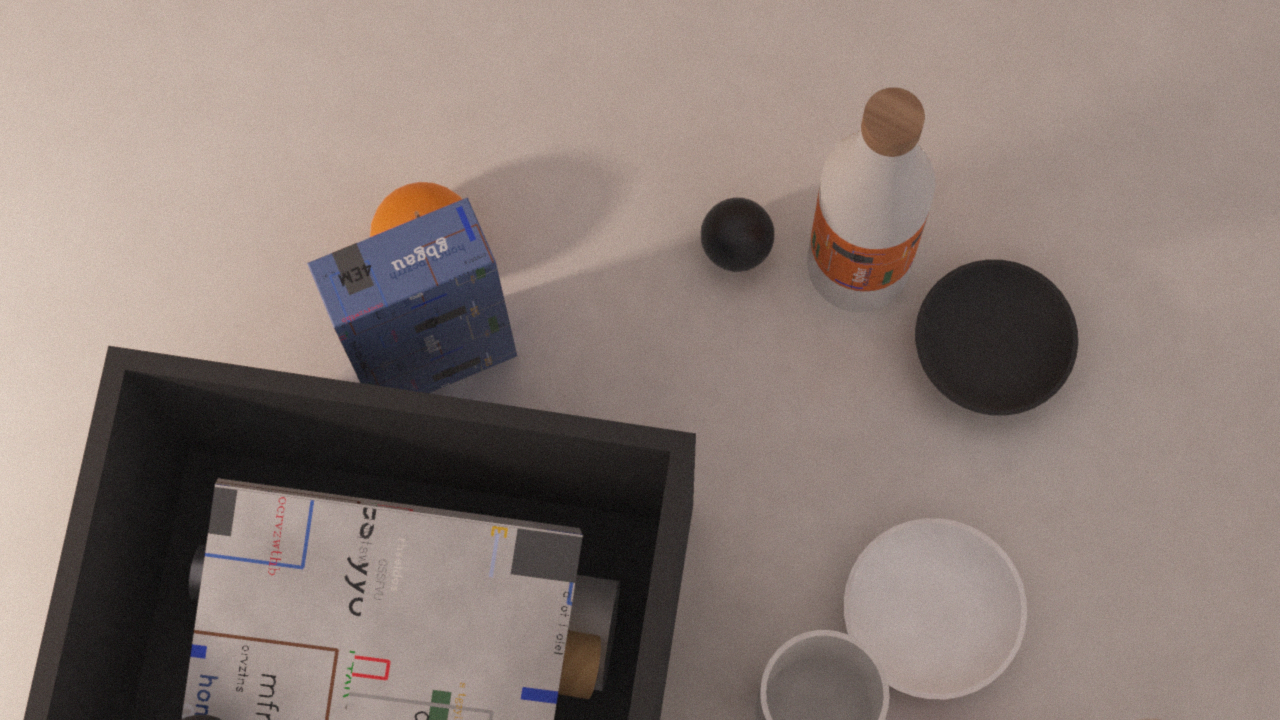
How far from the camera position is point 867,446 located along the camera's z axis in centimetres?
135.6

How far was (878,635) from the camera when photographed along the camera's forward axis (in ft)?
4.331

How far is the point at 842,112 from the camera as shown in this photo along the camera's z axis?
4.630 feet

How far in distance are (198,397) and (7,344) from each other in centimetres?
20.4

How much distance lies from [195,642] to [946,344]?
0.461 metres

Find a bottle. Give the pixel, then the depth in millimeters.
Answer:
(872,206), 1226 millimeters

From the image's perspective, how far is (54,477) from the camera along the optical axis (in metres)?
1.357

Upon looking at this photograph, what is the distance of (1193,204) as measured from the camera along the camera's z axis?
1393mm

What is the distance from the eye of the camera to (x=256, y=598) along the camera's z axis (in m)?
1.188

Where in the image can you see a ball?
[737,234]

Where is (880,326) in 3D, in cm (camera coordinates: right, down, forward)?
(13.9, -1.9, 137.5)

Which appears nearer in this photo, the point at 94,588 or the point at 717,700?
the point at 94,588

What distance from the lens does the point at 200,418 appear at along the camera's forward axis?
127.8 cm

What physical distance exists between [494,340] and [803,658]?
246 millimetres

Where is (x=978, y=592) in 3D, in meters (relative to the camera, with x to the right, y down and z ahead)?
(0.189, 0.130, 1.327)

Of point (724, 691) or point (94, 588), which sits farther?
point (724, 691)

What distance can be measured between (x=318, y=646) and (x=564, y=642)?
124 mm

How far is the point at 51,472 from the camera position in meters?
1.358
